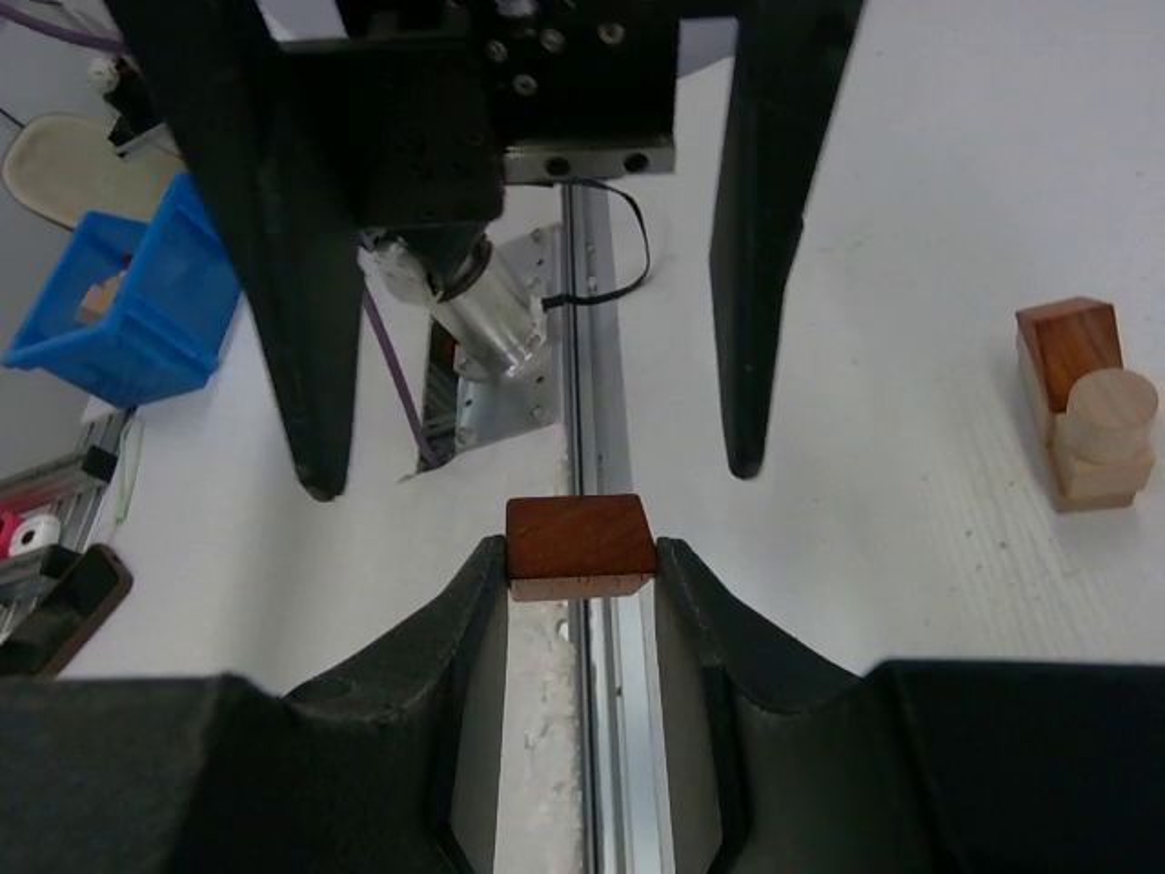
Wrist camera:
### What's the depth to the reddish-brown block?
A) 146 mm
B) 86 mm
A

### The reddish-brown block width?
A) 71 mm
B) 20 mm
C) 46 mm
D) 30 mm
D

